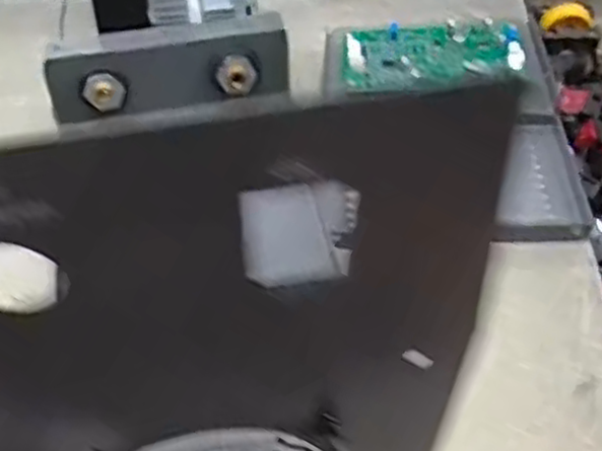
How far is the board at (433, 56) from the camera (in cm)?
57.0
